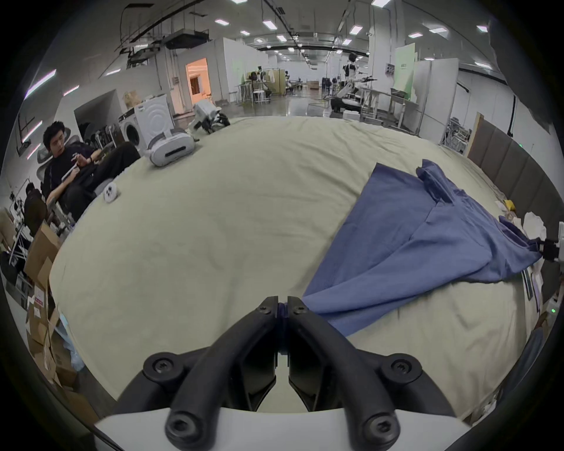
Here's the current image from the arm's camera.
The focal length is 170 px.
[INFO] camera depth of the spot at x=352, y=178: 33.4 centimetres.
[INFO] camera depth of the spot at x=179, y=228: 25.4 centimetres.
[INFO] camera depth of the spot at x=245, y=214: 26.8 centimetres.
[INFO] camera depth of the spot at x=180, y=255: 21.8 centimetres.
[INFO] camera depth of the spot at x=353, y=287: 16.3 centimetres.
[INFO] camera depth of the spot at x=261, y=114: 322.6 centimetres.
